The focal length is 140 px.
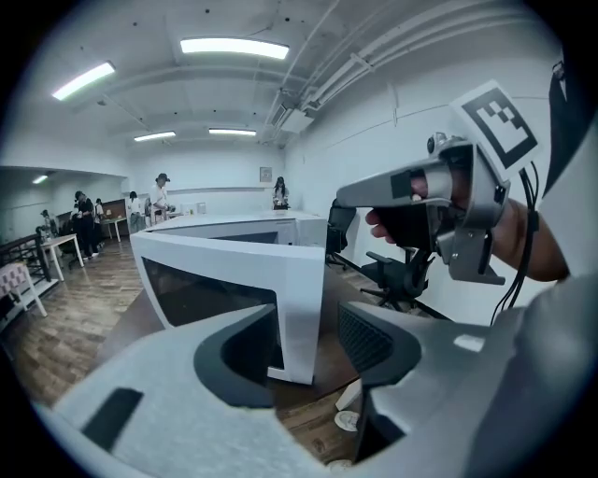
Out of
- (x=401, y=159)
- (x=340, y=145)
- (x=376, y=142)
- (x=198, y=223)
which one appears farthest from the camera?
(x=340, y=145)

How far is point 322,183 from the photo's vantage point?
114.05 inches

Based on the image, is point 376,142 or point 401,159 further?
point 376,142

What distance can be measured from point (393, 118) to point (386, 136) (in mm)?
264

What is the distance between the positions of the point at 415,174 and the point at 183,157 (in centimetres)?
563.0

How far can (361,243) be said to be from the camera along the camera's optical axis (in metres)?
2.124

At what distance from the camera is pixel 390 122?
131.3 centimetres

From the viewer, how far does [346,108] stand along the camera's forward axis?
6.244ft

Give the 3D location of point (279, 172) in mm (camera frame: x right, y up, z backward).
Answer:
(-838, 2431, -4963)

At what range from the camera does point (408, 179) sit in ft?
0.292

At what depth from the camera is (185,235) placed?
9.27 inches

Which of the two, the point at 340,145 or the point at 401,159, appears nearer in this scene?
the point at 401,159

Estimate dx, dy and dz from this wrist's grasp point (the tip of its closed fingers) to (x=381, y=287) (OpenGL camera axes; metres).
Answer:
(0.682, -0.382, -0.987)

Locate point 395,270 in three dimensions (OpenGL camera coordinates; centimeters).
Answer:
(87.0, -31.0, -116.0)

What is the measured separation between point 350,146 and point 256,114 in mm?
2767

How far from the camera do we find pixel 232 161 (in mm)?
4104

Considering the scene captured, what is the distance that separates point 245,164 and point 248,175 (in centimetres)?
37.0

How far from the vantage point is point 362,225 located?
2.070m

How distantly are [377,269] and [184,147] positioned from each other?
19.089ft

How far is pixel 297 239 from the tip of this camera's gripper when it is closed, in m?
0.234

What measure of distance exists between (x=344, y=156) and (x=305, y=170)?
154.3 centimetres

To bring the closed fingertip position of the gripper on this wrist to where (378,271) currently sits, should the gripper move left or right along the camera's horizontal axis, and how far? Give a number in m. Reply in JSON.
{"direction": "right", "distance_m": 0.636}

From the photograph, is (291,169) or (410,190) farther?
(291,169)

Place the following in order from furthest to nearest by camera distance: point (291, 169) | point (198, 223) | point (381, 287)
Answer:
1. point (291, 169)
2. point (381, 287)
3. point (198, 223)

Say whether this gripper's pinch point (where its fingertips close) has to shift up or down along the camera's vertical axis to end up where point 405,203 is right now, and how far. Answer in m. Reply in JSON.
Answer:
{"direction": "up", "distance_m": 0.080}

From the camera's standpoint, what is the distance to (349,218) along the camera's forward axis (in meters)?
2.148

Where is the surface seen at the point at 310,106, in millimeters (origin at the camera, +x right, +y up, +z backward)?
(151, 2364, -2013)
